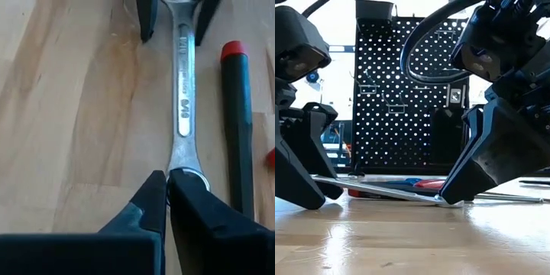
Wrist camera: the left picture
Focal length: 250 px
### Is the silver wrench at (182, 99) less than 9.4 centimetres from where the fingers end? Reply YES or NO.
YES.

